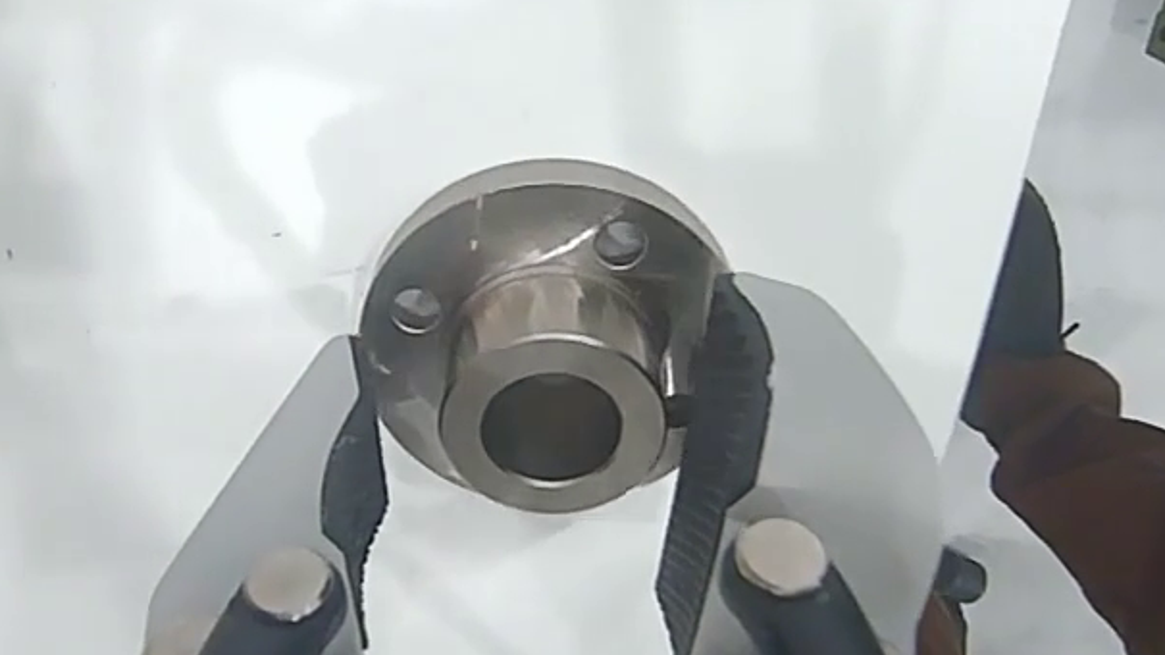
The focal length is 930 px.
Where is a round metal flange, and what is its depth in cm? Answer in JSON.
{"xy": [532, 320], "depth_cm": 11.5}
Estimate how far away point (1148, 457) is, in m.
0.64
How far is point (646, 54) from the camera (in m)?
0.12
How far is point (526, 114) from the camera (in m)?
0.12
